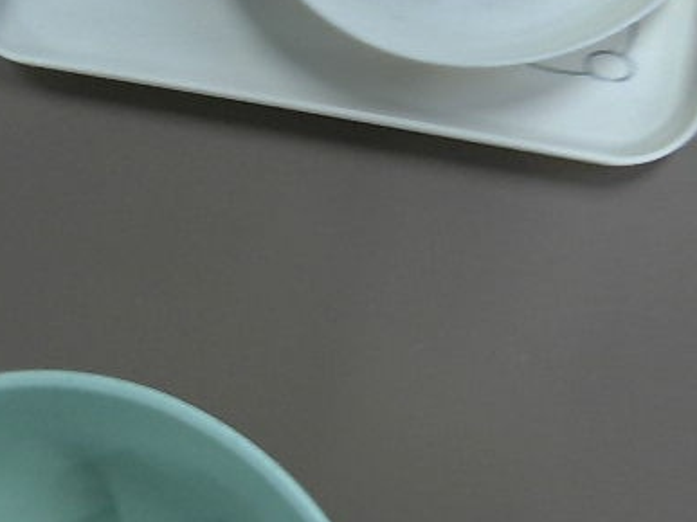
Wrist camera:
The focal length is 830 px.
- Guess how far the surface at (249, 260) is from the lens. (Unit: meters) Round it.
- 0.33 meters
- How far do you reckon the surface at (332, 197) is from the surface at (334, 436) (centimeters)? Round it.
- 9 centimeters
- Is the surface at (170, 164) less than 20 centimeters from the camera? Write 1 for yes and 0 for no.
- 0
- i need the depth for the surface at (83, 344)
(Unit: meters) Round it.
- 0.33 meters
